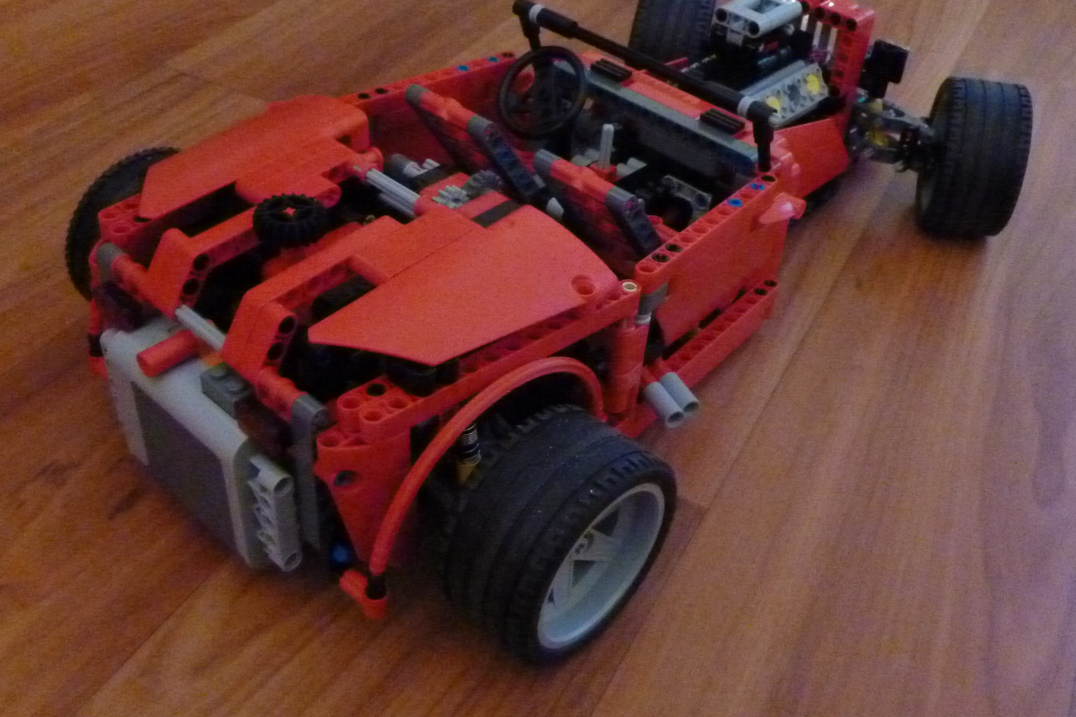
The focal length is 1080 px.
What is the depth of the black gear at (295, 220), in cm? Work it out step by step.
Opposite edges: (252, 220), (329, 220)
True size ≈ 2.2 cm
Size in pixels = 329 - 252 = 77 px
Depth = focal length × true size / size in pixels = 1080 × 2.2 / 77 = 30.9 cm
